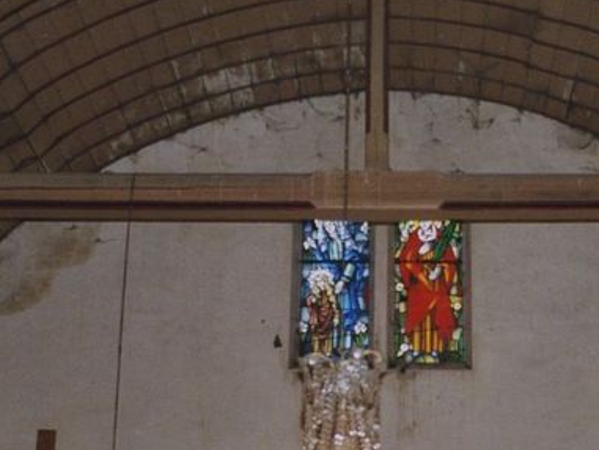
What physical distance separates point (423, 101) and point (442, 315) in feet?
8.39

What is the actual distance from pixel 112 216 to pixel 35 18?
2.16 meters

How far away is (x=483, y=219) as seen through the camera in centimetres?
1164

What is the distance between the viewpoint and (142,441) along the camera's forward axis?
14.8 m

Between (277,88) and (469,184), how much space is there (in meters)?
4.84

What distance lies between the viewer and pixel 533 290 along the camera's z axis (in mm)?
15107

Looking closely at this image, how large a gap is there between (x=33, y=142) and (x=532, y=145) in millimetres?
5552

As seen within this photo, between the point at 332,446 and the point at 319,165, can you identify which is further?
the point at 319,165

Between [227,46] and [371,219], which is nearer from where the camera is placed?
[371,219]

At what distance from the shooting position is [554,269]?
15.2 m

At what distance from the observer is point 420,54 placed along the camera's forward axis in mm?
15227

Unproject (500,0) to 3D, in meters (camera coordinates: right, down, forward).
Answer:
(2.02, -2.24, 13.89)

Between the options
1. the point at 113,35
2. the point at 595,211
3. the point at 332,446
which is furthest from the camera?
the point at 113,35

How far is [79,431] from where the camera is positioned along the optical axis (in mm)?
14797

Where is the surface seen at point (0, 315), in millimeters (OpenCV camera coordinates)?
(-3296, 1006, 15292)

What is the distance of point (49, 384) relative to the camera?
1499 centimetres

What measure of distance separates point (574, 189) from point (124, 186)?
3.71 meters

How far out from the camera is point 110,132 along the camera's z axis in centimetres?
1516

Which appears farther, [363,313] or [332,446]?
[363,313]

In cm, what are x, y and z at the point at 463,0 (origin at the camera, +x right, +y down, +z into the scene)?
(167, -227, 1410)

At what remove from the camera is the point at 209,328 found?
49.7 feet

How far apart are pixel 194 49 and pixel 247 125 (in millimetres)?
1716

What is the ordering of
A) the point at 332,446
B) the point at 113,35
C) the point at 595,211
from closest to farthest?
the point at 332,446, the point at 595,211, the point at 113,35
